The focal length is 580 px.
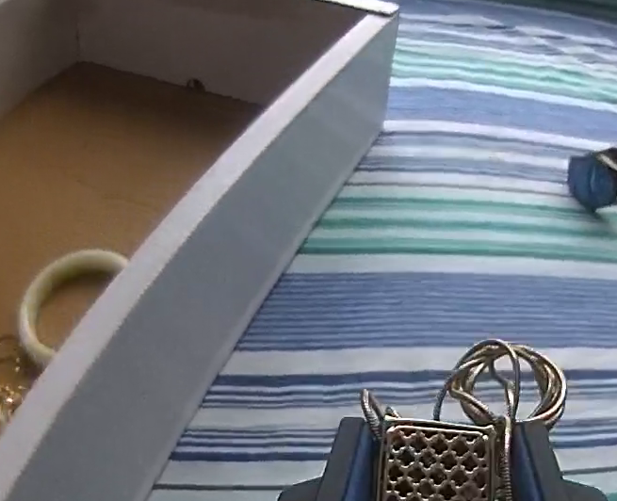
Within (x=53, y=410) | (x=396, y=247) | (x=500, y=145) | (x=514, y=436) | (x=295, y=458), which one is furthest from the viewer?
(x=500, y=145)

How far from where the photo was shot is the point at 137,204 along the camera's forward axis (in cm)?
37.0

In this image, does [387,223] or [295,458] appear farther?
[387,223]

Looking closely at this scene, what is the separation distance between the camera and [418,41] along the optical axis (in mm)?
528

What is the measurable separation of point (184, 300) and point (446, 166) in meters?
0.237

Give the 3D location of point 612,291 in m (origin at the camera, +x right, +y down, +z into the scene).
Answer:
(0.186, 0.024, 0.323)

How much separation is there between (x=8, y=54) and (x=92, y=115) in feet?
0.327

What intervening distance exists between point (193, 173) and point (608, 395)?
0.294 metres

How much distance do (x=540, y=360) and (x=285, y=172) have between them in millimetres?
176

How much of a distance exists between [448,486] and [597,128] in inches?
16.84

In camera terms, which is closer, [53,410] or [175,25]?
[53,410]

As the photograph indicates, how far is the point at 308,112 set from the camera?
0.931 ft

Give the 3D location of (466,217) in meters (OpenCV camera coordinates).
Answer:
(0.101, -0.022, 0.365)

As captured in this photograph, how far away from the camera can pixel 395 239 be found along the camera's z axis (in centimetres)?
35.2

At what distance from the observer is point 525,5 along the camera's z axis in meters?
0.606

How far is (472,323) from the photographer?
0.308m

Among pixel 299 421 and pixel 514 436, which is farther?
pixel 299 421

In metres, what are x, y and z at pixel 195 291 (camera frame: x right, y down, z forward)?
(-0.048, 0.016, 0.240)

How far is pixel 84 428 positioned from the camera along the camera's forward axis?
0.609ft

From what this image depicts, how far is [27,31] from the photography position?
0.432 m

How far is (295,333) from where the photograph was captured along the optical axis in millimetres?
307

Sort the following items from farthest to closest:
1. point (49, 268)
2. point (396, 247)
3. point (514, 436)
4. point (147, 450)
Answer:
point (396, 247), point (49, 268), point (147, 450), point (514, 436)

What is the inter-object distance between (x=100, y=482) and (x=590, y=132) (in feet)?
1.427
